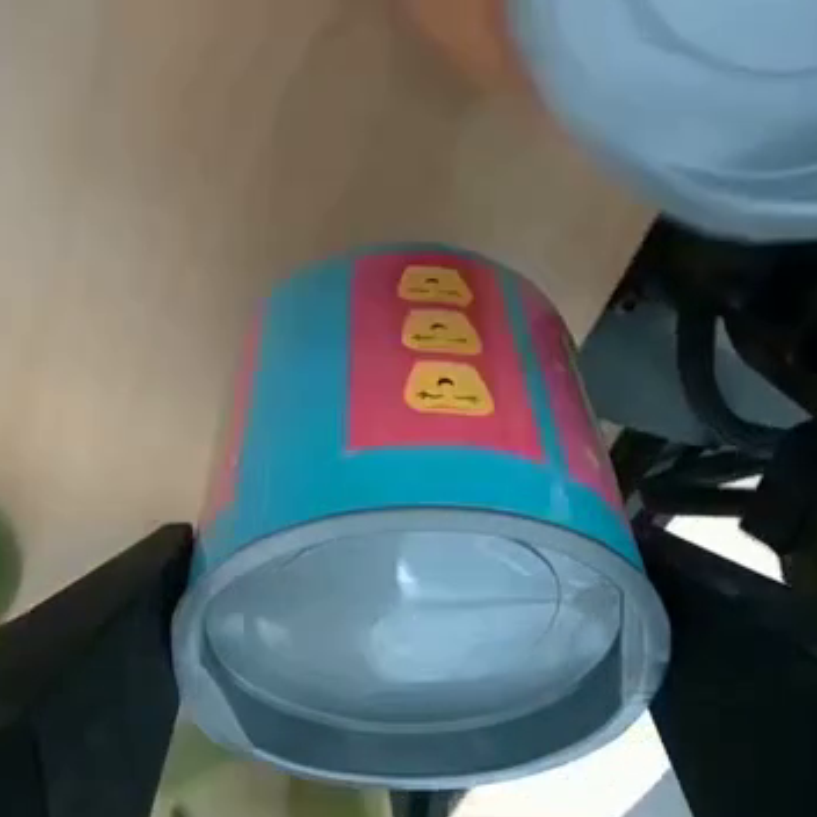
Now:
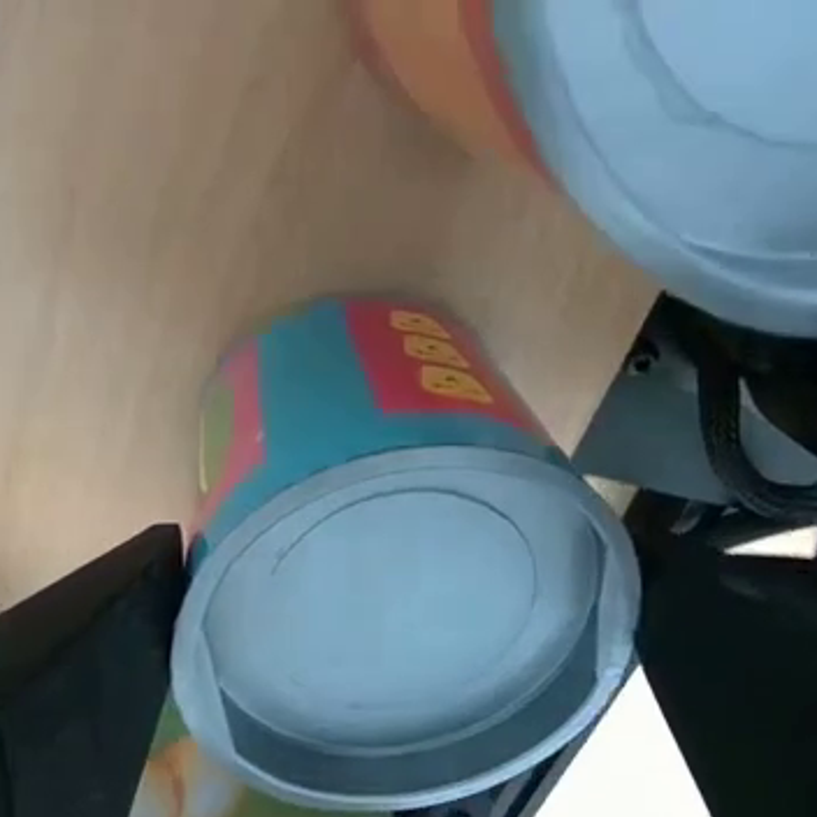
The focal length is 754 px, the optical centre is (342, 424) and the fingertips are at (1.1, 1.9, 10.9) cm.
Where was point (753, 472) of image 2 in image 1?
[727, 411]
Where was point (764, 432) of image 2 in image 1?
[735, 371]
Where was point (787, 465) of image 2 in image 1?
[757, 405]
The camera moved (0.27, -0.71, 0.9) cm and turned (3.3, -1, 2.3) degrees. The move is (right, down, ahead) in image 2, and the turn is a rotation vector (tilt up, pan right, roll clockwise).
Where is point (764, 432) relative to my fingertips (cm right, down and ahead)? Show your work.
Same point in image 1: (735, 371)
Lens distortion: small
With the camera's turn undone = (735, 371) rotated by (-3.3, 1, -2.3) degrees = (749, 398)
Parallax in y = 398 - 432 = -34 px
Pixels from centre = 398 - 424 = -26 px
Depth = (focal length * move down - pixels from centre * move ahead) / parallax = (754 * (-0.71) - (-26) * 0.9) / (-34) = (-535.34 - (-23.4)) / (-34) = -511.94 / (-34) = 15.1 cm
Right of the camera = (x - centre x) * depth / focal length = (764 - 342) * 15.1 / 754 = 8.5 cm
Down from the camera = (y - centre y) * depth / focal length = (432 - 424) * 15.1 / 754 = 0.2 cm
From the fingertips = (right, down, depth) - fingertips = (8.5, 0.2, 15.1) - (1.1, 1.9, 10.9) = (7.4, -1.7, 4.2) cm
Is that point where the fingertips would close? no
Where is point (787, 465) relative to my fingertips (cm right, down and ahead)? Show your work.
Same point in image 1: (757, 405)
Lens distortion: small
With the camera's turn undone = (757, 405) rotated by (-3.3, 1, -2.3) degrees = (774, 431)
Parallax in y = 431 - 465 = -34 px
Pixels from centre = 431 - 424 = 7 px
Depth = (focal length * move down - pixels from centre * move ahead) / parallax = (754 * (-0.71) - 7 * 0.9) / (-34) = (-535.34 - 6.3) / (-34) = -541.64 / (-34) = 15.9 cm
Right of the camera = (x - centre x) * depth / focal length = (787 - 342) * 15.9 / 754 = 9.4 cm
Down from the camera = (y - centre y) * depth / focal length = (465 - 424) * 15.9 / 754 = 0.9 cm
From the fingertips = (right, down, depth) - fingertips = (9.4, 0.9, 15.9) - (1.1, 1.9, 10.9) = (8.3, -1.0, 5.0) cm
Is that point where the fingertips would close? no
